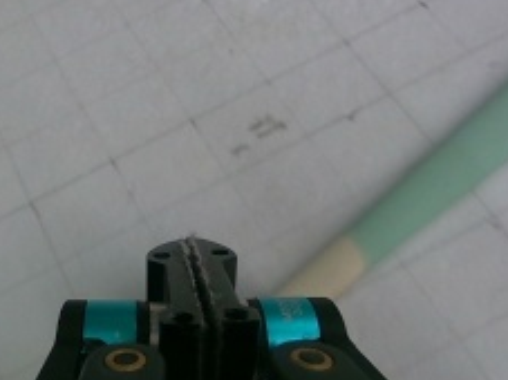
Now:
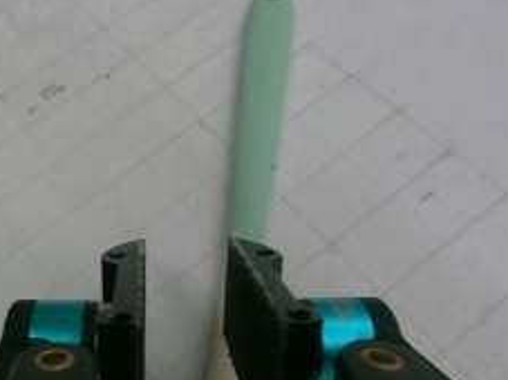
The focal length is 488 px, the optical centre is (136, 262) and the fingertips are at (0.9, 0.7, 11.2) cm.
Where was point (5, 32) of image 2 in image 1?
[199, 21]
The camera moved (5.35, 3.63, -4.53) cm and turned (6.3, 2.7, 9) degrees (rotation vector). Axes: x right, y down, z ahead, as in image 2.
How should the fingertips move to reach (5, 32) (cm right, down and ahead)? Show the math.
Match in image 1: (199, 21)
Lens distortion: small
Corrected for the turn = (199, 21) rotated by (-6.3, -2.7, -9) degrees = (141, 80)
Parallax in x = 141 - 5 = 136 px
Pixels from centre = 141 - 136 = 5 px
Depth = (focal length * move right - pixels from centre * move ahead) / parallax = (488 * 5.35 - 5 * (-4.53)) / 136 = (2610.8 - (-22.65)) / 136 = 2633.45 / 136 = 19.4 cm
Right of the camera = (x - centre x) * depth / focal length = (5 - 136) * 19.4 / 488 = -5.2 cm
Down from the camera = (y - centre y) * depth / focal length = (32 - 262) * 19.4 / 488 = -9.1 cm
Offset = (right, down, depth) - fingertips = (-5.2, -9.1, 19.4) - (0.9, 0.7, 11.2) = (-6.1, -9.8, 8.2) cm
Between the fingers? no
